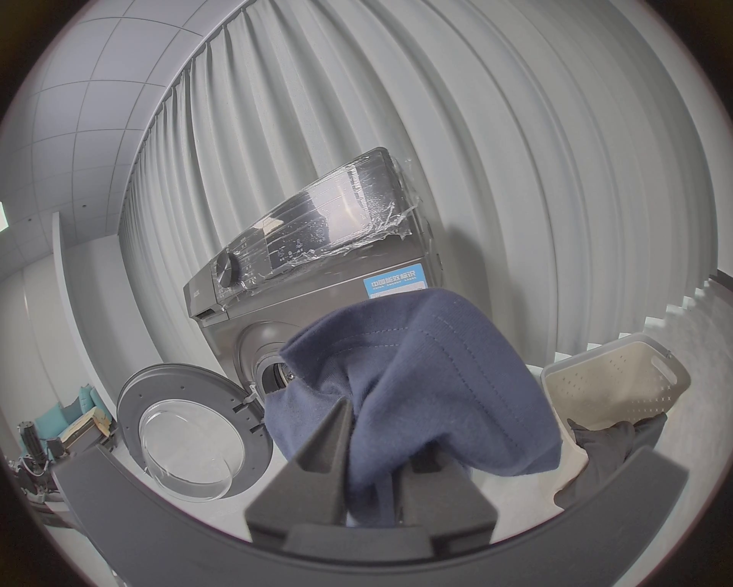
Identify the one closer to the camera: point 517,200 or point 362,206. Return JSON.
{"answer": "point 362,206"}
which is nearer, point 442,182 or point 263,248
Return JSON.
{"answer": "point 263,248"}
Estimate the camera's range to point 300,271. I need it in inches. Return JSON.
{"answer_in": 9.6}
